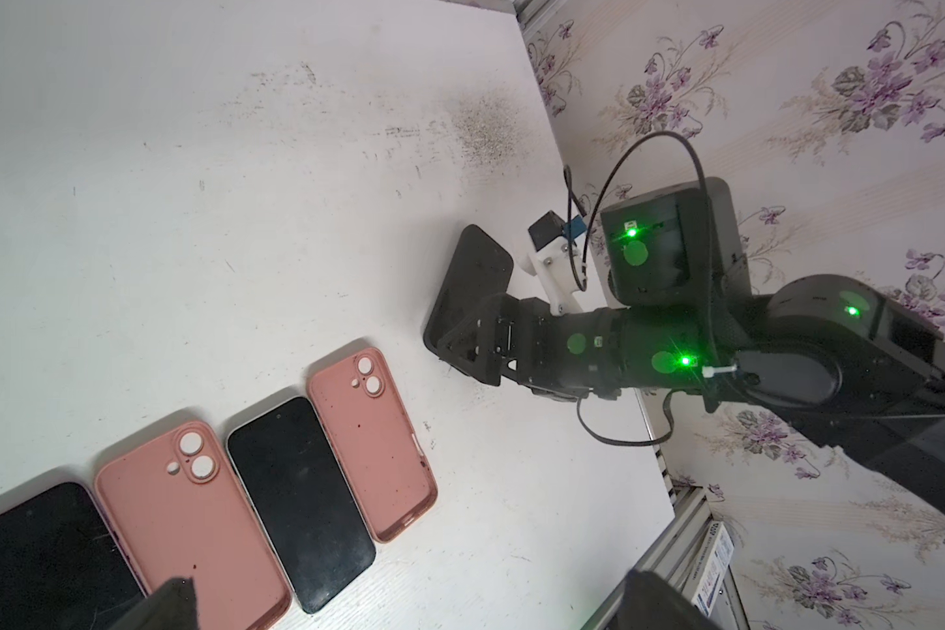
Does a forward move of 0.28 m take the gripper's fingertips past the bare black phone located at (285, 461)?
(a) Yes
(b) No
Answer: a
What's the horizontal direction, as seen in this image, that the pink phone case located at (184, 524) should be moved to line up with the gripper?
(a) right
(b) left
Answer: a
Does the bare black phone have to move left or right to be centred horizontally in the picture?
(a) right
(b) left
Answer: a
